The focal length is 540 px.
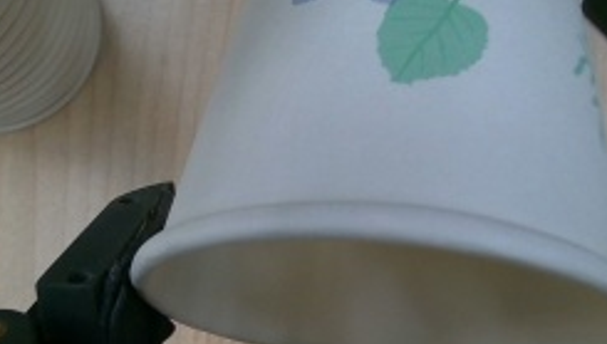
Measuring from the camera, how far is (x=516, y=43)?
0.178ft

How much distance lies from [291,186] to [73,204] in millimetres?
148

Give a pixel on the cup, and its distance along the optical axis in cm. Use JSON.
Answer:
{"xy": [407, 164], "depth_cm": 4.6}

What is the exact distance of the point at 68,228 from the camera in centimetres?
17.3

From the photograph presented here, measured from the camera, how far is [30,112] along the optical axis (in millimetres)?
168

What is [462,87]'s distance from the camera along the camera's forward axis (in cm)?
5.1

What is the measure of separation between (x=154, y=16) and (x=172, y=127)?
38 mm

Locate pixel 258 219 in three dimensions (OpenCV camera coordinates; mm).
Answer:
(-4, 4, 47)

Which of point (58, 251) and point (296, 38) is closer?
point (296, 38)

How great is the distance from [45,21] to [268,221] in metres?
0.12

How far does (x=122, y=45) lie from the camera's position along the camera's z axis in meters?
0.18

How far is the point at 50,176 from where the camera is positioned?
175 mm

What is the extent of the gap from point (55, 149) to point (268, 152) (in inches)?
5.83

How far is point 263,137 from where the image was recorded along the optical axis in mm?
52

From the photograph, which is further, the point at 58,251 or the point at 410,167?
the point at 58,251

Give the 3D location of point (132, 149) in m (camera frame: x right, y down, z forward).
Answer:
(-0.057, -0.007, 0.179)

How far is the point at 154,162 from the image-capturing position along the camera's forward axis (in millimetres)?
179
